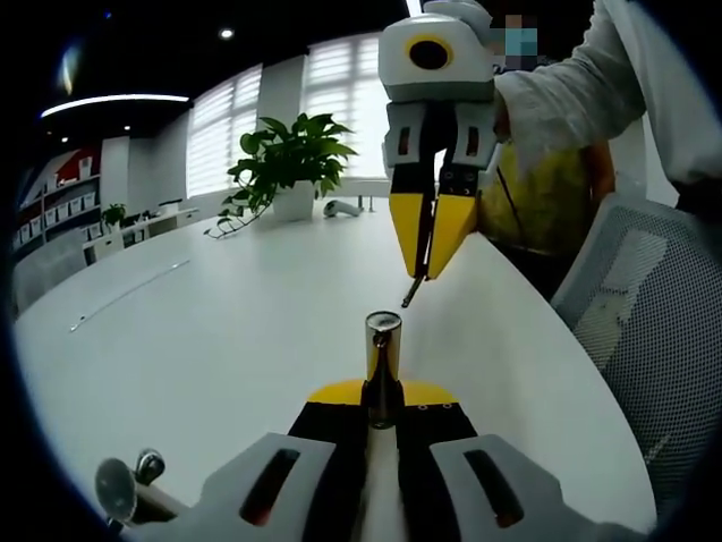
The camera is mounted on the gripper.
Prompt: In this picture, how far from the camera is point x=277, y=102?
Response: 216.8 cm, roughly.

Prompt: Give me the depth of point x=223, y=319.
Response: Roughly 19.8 cm from the viewpoint.

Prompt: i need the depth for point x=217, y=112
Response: Its depth is about 250.3 cm.

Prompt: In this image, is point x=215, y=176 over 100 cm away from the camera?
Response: Yes

